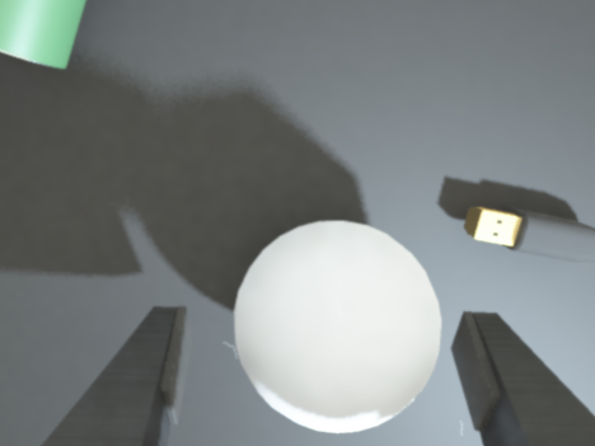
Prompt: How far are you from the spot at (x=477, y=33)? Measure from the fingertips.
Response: About 9 cm.

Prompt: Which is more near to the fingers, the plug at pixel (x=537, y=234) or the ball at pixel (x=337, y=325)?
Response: The ball.

